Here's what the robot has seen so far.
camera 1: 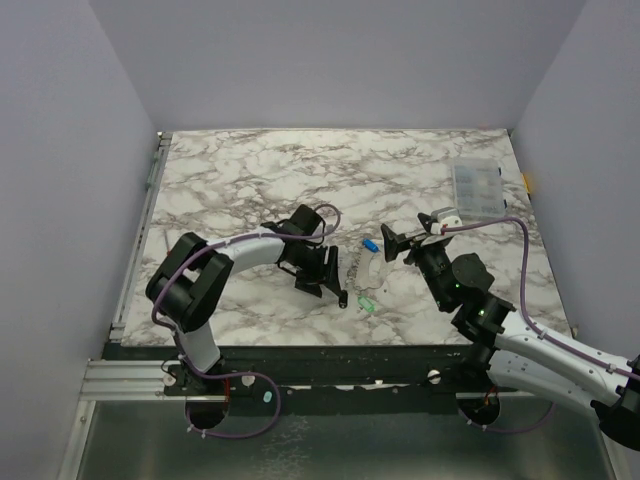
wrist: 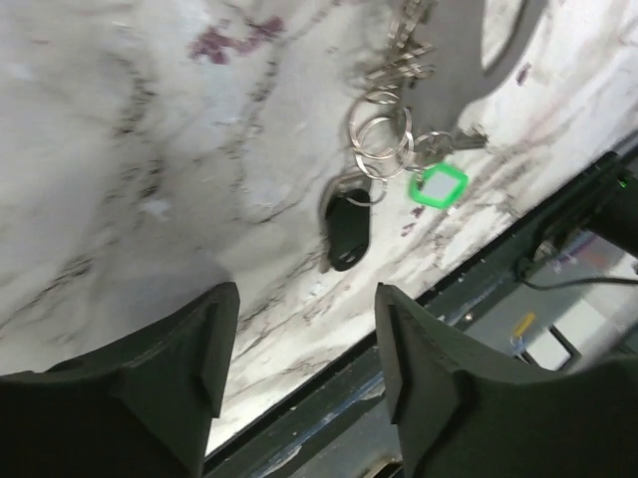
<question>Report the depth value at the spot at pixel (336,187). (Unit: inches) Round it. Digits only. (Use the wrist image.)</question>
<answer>6</answer>
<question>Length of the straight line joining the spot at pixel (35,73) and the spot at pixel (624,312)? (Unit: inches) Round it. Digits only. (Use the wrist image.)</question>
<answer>83</answer>
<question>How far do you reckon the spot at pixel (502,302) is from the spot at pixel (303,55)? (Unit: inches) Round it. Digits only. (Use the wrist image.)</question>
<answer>16</answer>
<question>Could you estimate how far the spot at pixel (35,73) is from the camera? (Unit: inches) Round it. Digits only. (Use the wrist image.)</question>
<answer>3</answer>
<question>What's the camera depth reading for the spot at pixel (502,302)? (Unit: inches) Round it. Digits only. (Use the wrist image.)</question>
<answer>17</answer>
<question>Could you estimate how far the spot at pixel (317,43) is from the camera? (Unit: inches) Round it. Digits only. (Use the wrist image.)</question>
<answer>4</answer>
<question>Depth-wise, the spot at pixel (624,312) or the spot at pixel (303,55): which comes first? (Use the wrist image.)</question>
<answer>spot at pixel (303,55)</answer>
